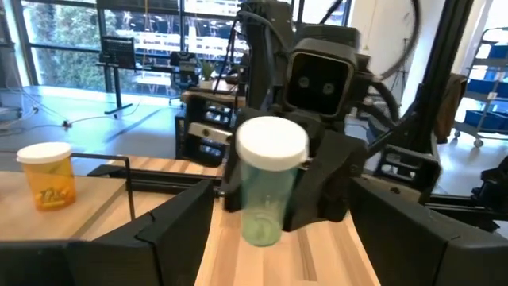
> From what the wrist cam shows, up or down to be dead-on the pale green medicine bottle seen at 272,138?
up
